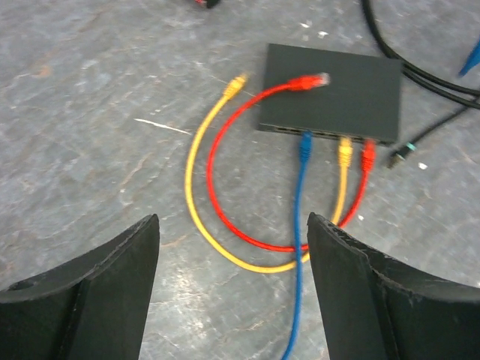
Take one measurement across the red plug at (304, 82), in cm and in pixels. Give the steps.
Physical size ≈ 4.5 cm
Endpoints: (288, 85), (329, 79)
Size in pixels = sqrt((329 - 288)^2 + (85 - 79)^2) = 41 px
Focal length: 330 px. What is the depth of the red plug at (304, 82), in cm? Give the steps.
Depth = focal length * physical size / size in pixels = 330 * 4.5 / 41 = 36.2 cm
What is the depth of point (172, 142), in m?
0.382
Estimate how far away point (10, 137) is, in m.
0.382
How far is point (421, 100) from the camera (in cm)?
39.4
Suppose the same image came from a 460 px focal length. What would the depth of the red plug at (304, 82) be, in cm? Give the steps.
Depth = focal length * physical size / size in pixels = 460 * 4.5 / 41 = 50.5 cm
